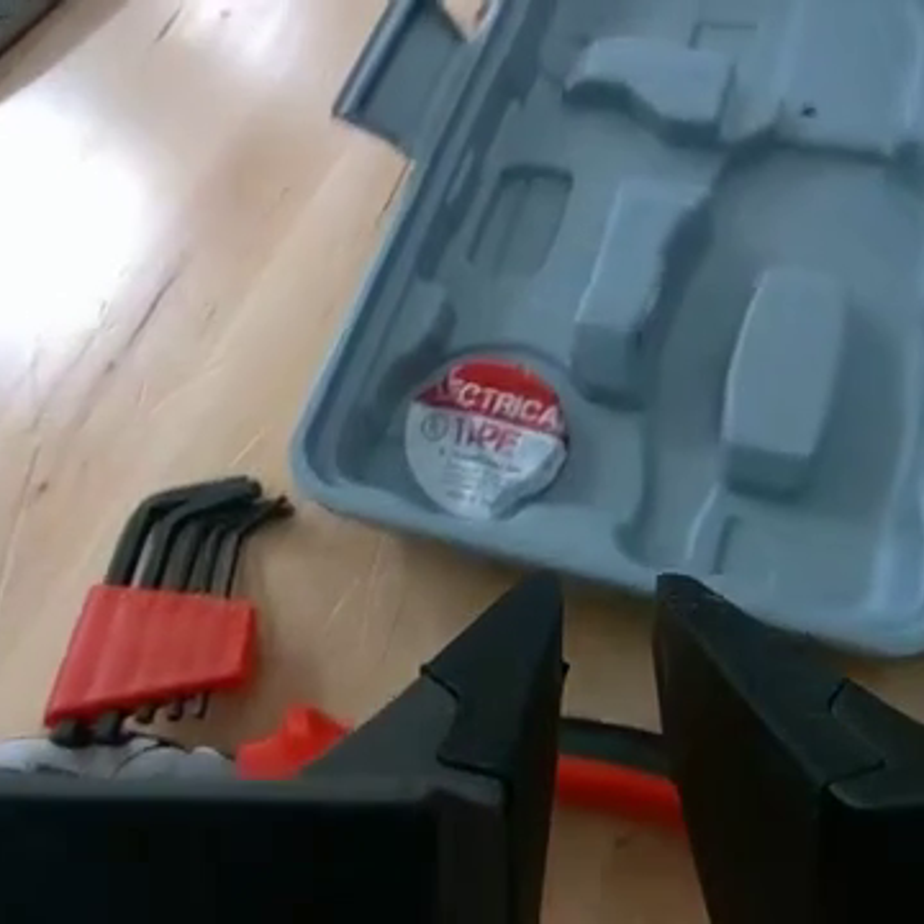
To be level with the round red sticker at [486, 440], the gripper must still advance 2.5 inches.
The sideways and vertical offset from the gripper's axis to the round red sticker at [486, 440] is 0.7 inches to the left and 0.1 inches up.
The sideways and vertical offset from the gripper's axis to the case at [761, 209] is 1.7 inches to the right and 1.8 inches up.
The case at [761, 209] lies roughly 4.8 inches from the fingertips.
